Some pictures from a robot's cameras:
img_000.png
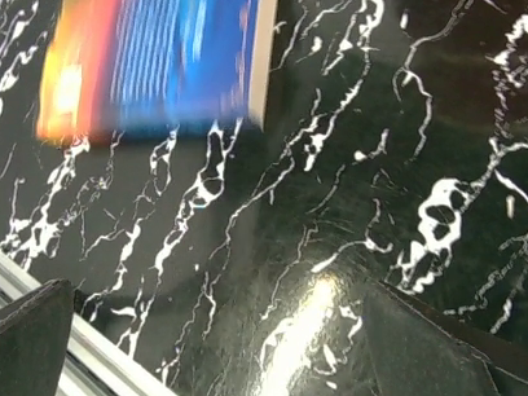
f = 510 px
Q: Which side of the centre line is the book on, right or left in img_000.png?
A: Left.
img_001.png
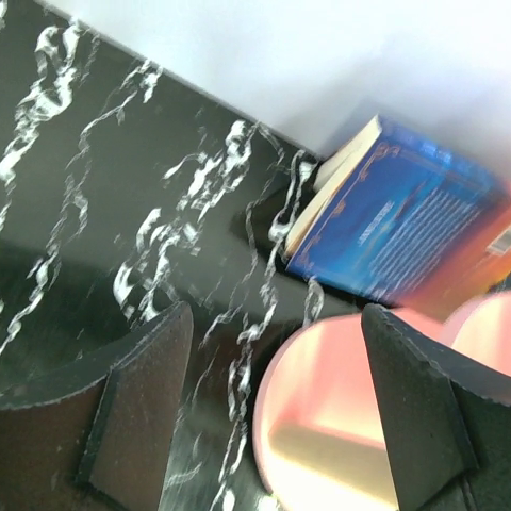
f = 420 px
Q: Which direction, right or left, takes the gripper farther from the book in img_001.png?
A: Left.
